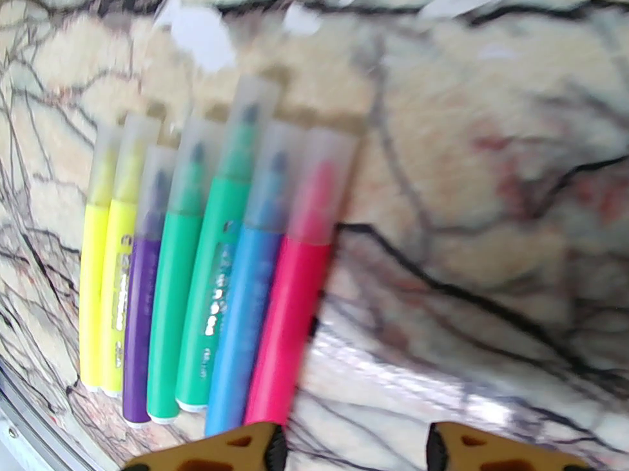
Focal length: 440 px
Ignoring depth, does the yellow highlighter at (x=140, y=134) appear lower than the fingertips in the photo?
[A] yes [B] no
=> B
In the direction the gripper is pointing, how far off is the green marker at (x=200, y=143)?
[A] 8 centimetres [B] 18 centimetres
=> A
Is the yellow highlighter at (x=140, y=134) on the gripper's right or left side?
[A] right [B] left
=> B
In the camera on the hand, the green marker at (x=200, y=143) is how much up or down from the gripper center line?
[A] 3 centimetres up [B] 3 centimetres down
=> A
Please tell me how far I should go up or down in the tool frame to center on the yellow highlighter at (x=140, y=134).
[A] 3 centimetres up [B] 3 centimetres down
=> A
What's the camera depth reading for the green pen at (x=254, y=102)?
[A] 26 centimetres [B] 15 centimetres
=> B
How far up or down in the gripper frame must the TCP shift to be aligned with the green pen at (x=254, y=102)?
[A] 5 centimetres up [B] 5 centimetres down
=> A
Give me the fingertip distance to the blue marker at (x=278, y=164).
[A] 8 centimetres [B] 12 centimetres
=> A
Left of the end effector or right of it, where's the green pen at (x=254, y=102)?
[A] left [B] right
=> A
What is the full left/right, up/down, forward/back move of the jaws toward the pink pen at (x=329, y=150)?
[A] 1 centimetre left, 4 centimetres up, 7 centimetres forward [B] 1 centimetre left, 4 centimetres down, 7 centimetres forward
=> A
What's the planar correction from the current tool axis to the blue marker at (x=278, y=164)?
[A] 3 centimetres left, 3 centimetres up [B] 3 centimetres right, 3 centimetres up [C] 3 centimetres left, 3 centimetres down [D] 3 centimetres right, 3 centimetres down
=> A
